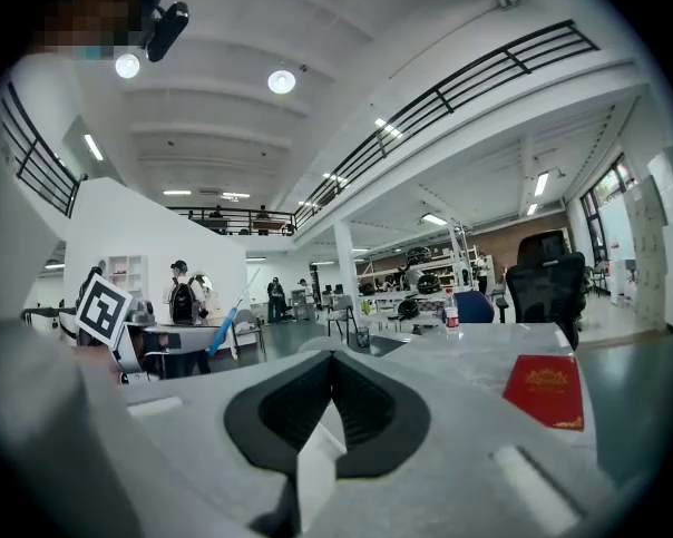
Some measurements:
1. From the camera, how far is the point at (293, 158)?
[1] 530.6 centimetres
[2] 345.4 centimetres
1
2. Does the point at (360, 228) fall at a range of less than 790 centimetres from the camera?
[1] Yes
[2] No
1
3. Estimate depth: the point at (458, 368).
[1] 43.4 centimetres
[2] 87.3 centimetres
1
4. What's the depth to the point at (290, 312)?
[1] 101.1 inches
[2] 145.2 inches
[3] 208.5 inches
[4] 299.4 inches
3
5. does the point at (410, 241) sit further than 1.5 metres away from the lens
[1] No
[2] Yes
2
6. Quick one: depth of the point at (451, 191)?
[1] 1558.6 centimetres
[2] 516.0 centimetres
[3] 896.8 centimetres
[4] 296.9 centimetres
4
